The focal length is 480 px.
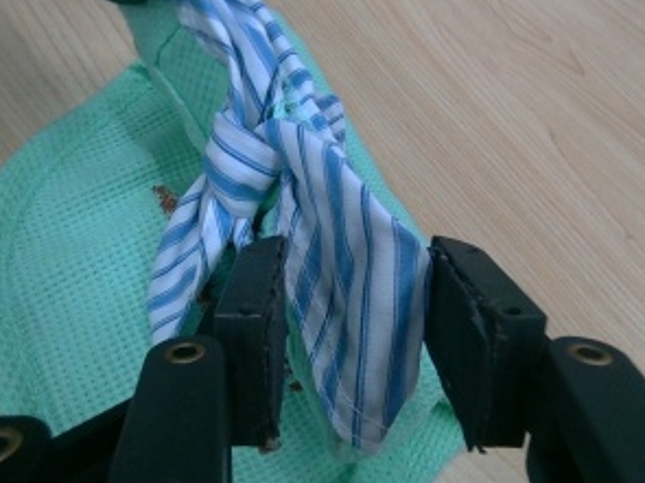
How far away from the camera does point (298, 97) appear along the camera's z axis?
121 mm

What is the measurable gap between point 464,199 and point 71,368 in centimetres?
15.2

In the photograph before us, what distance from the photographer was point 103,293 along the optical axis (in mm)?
147

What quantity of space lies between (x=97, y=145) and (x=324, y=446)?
0.424 ft

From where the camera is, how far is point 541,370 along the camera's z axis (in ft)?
0.232

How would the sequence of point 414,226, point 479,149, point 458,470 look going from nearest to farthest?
point 458,470, point 414,226, point 479,149

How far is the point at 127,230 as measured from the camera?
0.516ft

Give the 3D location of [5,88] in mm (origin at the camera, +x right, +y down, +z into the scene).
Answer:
(-120, -58, 176)

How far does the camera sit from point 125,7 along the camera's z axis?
0.135 m

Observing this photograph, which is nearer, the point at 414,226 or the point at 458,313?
the point at 458,313

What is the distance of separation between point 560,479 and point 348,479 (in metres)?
0.082

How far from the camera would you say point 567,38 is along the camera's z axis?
0.254 m

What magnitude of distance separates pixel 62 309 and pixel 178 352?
96 mm

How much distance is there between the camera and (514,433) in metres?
0.076

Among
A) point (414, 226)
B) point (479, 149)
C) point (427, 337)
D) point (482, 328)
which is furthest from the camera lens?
point (479, 149)

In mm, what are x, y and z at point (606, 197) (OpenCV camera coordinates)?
(123, -19, 207)

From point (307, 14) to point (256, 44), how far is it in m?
0.121

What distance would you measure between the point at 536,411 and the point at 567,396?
1.2 cm

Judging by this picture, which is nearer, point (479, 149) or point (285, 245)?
point (285, 245)

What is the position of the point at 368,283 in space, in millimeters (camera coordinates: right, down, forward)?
(9, 8, 91)

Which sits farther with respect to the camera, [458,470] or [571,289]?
[571,289]

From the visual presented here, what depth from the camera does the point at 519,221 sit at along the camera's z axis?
0.192 meters

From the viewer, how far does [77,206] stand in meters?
0.159
